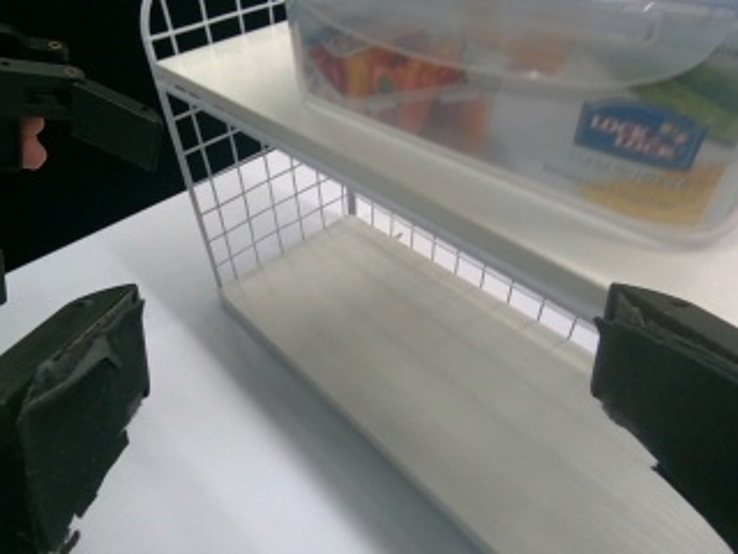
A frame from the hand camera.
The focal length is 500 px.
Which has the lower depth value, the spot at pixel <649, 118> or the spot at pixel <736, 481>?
Checking the spot at pixel <649, 118> against the spot at pixel <736, 481>, the one with less depth is the spot at pixel <736, 481>.
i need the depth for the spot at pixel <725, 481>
The image puts the spot at pixel <725, 481> at a depth of 2.8 in.
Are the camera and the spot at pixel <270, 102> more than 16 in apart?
no
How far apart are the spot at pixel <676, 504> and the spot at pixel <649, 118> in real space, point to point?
Straight-line distance, the spot at pixel <676, 504> to the spot at pixel <649, 118>: 9.2 in.
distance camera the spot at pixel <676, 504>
From where the picture was taken, the spot at pixel <676, 504> is about 10.9 in away.
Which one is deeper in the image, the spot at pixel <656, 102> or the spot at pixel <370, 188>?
Between the spot at pixel <370, 188> and the spot at pixel <656, 102>, the object deeper in the scene is the spot at pixel <370, 188>.
